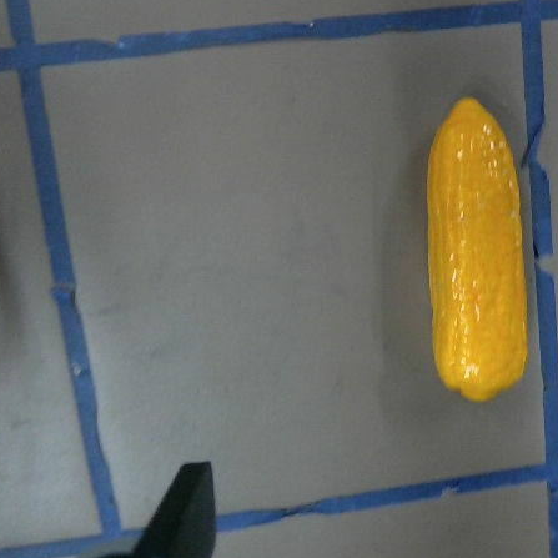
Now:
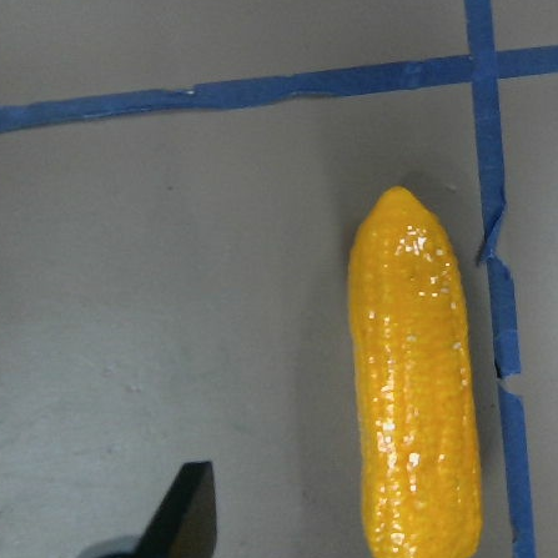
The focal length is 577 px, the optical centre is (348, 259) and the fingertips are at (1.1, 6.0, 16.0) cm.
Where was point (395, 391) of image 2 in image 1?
[466, 248]
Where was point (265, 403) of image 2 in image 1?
[358, 274]
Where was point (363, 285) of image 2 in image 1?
[443, 169]
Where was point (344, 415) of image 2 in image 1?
[416, 284]
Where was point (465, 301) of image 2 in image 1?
[518, 183]
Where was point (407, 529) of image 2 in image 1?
[473, 354]
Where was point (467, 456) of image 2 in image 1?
[518, 299]
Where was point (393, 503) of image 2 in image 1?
[463, 334]
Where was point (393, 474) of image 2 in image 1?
[464, 311]
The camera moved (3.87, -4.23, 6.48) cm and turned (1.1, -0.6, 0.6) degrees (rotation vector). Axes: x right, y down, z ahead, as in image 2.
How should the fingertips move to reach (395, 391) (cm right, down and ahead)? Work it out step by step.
Match in image 1: (466, 248)
Lens distortion: small
Without the rotation = (466, 248) rotated by (-1.1, 0.6, -0.6) degrees = (472, 258)
Disparity in y = 258 - 391 = -133 px
Pixels from centre = 258 - 259 = -1 px
Depth = (focal length × move down - pixels from centre × move ahead) / disparity = (577 × (-4.23) - (-1) × 6.48) / (-133) = (-2440.71 - (-6.48)) / (-133) = -2434.23 / (-133) = 18.3 cm
Right of the camera = (x - centre x) × depth / focal length = (395 - 348) × 18.3 / 577 = 1.5 cm
Down from the camera = (y - centre y) × depth / focal length = (391 - 259) × 18.3 / 577 = 4.2 cm
Offset = (right, down, depth) - fingertips = (1.5, 4.2, 18.3) - (1.1, 6.0, 16.0) = (0.4, -1.8, 2.3) cm
If I closed now, would that point be between the fingertips? no
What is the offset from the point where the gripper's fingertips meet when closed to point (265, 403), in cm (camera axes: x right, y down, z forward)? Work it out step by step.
Match in image 1: (358, 274)
Lens distortion: small
Without the rotation = (358, 274) rotated by (-1.1, 0.6, -0.6) degrees = (364, 285)
Disparity in y = 285 - 403 = -118 px
Pixels from centre = 285 - 259 = 26 px
Depth = (focal length × move down - pixels from centre × move ahead) / disparity = (577 × (-4.23) - 26 × 6.48) / (-118) = (-2440.71 - 168.48) / (-118) = -2609.19 / (-118) = 22.1 cm
Right of the camera = (x - centre x) × depth / focal length = (265 - 348) × 22.1 / 577 = -3.2 cm
Down from the camera = (y - centre y) × depth / focal length = (403 - 259) × 22.1 / 577 = 5.5 cm
Offset = (right, down, depth) - fingertips = (-3.2, 5.5, 22.1) - (1.1, 6.0, 16.0) = (-4.3, -0.5, 6.1) cm
If I closed now, would that point be between the fingertips? no
